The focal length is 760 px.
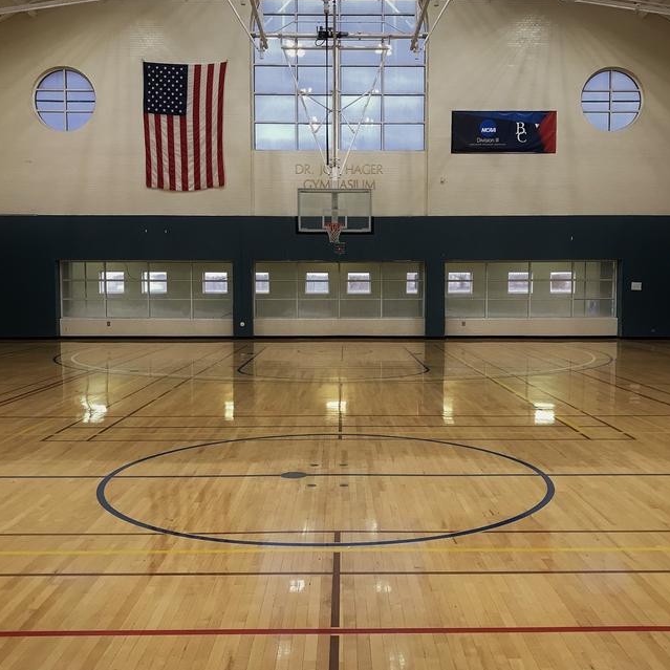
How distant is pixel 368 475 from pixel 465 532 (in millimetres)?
2089

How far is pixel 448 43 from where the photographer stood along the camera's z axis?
27.7m

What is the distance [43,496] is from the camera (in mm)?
7415

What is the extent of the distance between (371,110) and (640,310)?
40.9ft

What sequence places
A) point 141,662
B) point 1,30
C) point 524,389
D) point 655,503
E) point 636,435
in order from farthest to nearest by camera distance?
point 1,30, point 524,389, point 636,435, point 655,503, point 141,662

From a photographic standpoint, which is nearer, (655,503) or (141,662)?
(141,662)

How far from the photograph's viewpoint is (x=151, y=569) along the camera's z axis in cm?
544

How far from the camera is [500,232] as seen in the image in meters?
28.1

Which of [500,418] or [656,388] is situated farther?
[656,388]

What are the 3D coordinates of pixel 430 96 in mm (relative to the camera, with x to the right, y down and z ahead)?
(3485, -8690, 27726)

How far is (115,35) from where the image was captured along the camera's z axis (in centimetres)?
2776

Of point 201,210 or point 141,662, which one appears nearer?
point 141,662

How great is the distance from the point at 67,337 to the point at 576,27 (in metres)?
22.0

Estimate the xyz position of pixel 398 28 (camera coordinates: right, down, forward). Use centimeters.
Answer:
(233, -1114, 2766)

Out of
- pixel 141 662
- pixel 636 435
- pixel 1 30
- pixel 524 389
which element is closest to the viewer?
pixel 141 662

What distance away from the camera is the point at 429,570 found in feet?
17.7

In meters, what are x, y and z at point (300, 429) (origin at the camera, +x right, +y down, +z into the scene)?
(-0.50, 1.37, 11.02)

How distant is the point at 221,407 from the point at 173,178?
17.0 meters

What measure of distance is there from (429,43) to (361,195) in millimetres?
6282

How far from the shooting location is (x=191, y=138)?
27.9 metres

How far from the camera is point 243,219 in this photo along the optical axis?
28095 millimetres

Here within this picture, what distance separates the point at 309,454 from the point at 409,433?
191 cm

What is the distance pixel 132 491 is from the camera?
7614 mm
